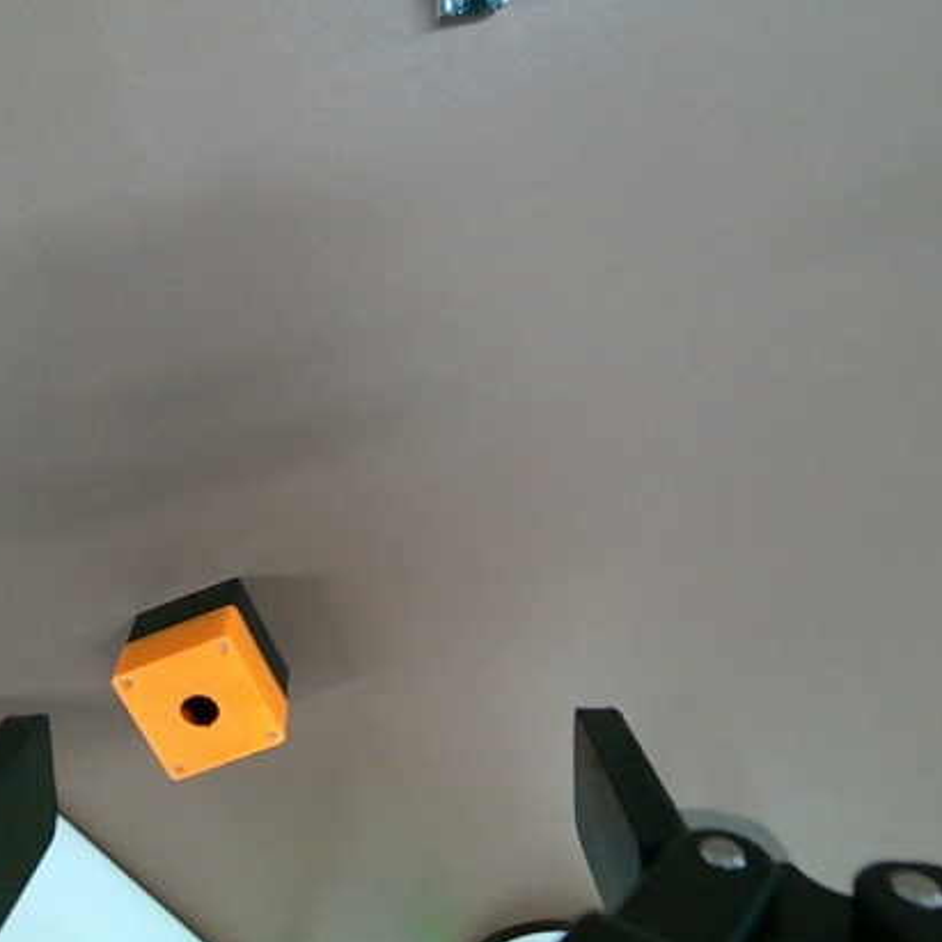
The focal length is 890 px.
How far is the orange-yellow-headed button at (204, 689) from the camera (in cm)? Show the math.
Real size ≈ 9.6 cm
Edges: (171, 603), (231, 759)
Size in the image = √((231 − 171)² + (759 − 603)²) = 167 px
Distance = focal length × real size / size in the image = 890 × 9.6 / 167 = 51.2 cm
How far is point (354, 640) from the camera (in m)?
0.555
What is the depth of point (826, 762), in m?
0.603
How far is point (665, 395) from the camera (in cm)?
50.7
